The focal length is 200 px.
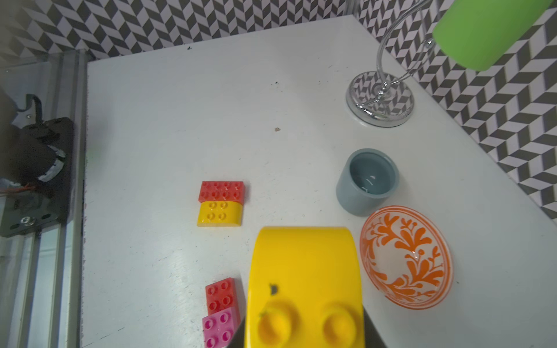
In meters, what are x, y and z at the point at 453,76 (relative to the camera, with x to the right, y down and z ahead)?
(0.337, -0.202, 0.404)

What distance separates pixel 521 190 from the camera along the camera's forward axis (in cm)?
36.7

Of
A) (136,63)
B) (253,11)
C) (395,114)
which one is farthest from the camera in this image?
(253,11)

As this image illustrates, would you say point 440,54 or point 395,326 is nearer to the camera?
point 395,326

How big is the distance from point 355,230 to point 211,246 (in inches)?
8.63

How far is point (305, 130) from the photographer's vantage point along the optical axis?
1.291 feet

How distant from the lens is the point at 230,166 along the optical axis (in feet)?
1.128

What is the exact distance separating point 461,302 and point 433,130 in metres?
0.308

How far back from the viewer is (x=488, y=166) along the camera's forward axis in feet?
1.271

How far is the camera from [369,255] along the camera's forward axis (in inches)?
10.63

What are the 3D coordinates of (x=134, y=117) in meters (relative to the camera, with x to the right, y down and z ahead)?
(-0.306, -0.115, 0.379)

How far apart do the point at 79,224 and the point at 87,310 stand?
0.379ft

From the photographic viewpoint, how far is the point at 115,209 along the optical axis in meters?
0.296

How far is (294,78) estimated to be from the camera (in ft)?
1.525

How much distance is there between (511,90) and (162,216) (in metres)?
0.614

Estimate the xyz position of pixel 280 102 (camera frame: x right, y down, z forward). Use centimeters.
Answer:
(-2.1, -16.0, 42.5)

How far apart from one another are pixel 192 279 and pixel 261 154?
211 millimetres

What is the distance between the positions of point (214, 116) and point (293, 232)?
377 mm

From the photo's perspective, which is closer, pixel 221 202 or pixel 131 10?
pixel 221 202

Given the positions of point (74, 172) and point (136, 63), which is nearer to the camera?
point (74, 172)

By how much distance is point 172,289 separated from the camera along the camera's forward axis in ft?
0.839

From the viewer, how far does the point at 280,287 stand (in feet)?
0.214

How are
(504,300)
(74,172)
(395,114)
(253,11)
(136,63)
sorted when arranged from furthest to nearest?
(253,11) → (136,63) → (395,114) → (74,172) → (504,300)
